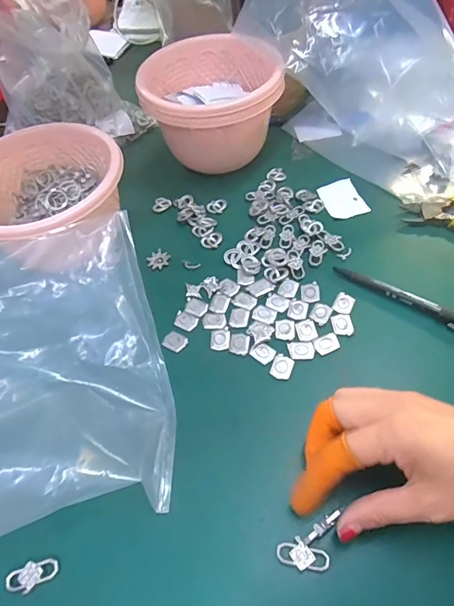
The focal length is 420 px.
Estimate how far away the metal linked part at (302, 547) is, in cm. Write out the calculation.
Edges: (275, 552), (344, 510)
True size ≈ 4.9 cm
Size in the image = √((344 - 275)² + (552 - 510)²) = 81 px
Distance = focal length × true size / size in the image = 420 × 4.9 / 81 = 25.4 cm
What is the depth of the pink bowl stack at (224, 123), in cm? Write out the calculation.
Edges: (135, 90), (284, 90)
True size ≈ 16.5 cm
Size in the image = 284 - 135 = 149 px
Distance = focal length × true size / size in the image = 420 × 16.5 / 149 = 46.5 cm
